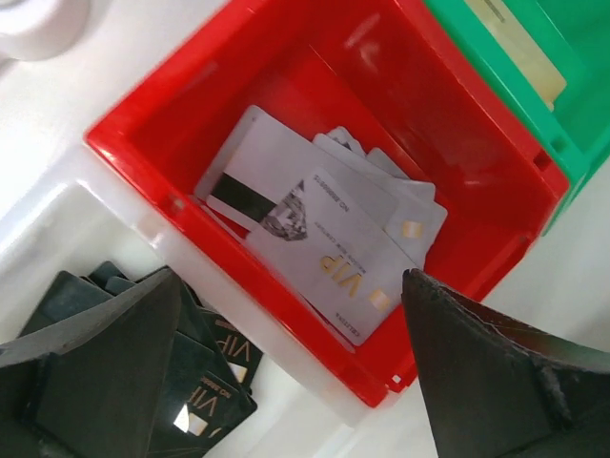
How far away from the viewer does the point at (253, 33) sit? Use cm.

15.1 cm

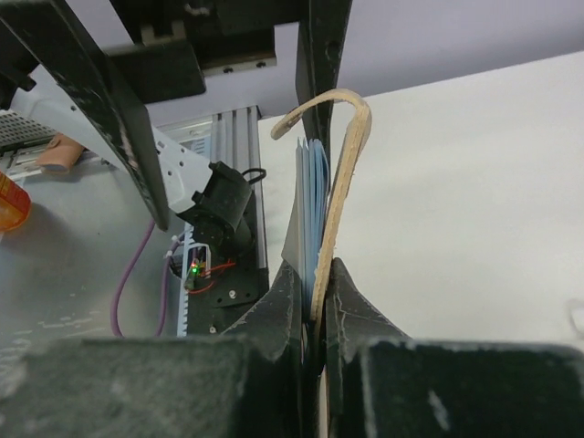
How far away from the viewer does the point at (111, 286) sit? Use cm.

61.3 cm

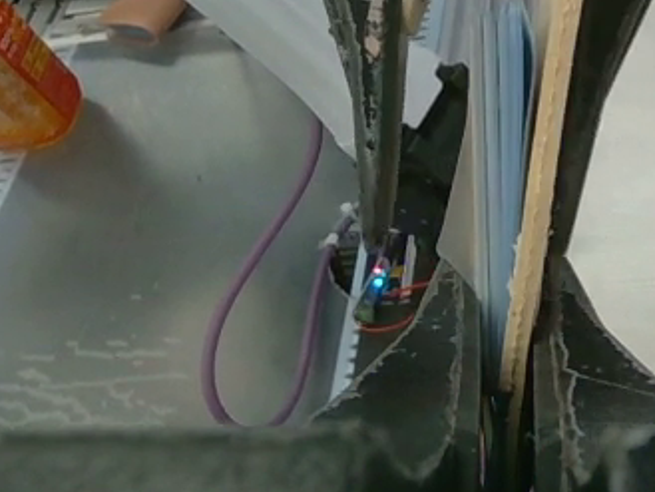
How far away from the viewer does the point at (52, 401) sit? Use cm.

67.3 cm

